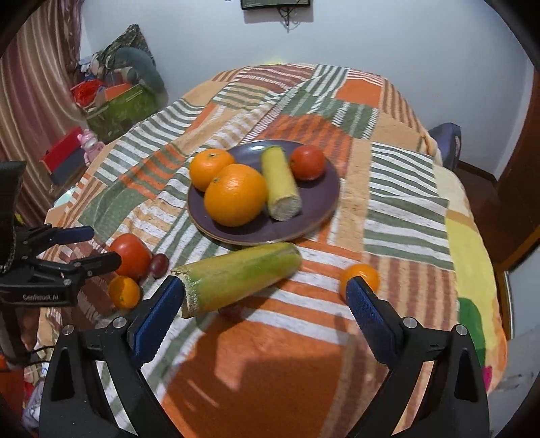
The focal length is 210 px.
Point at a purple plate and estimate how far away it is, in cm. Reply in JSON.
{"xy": [314, 216], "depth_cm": 21.2}
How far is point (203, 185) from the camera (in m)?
0.246
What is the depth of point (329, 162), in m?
0.261
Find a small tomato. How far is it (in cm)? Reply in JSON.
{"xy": [308, 162], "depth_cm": 23.5}
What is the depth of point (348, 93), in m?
0.432
